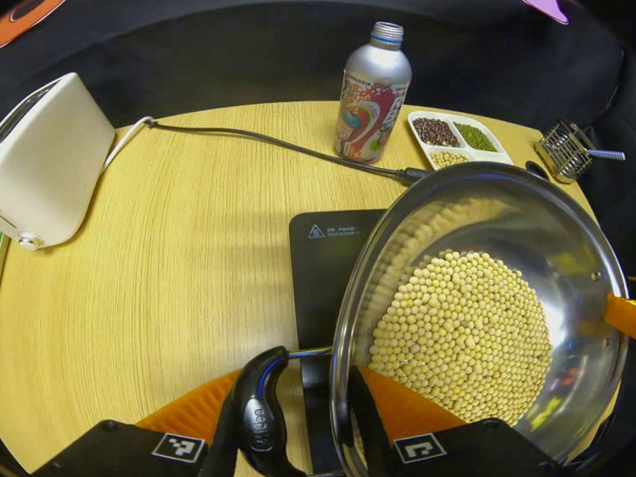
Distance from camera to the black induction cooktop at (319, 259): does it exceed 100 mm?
yes
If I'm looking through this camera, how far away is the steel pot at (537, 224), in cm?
Maybe 18.9 cm.
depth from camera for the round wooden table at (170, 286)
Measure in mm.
Around 227 mm.
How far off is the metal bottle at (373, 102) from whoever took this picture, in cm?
I'd say 22.2 cm.
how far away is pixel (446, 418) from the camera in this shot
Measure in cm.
7.7 cm, roughly.
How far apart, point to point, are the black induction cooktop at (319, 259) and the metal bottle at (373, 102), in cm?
Close to 16.6 cm.
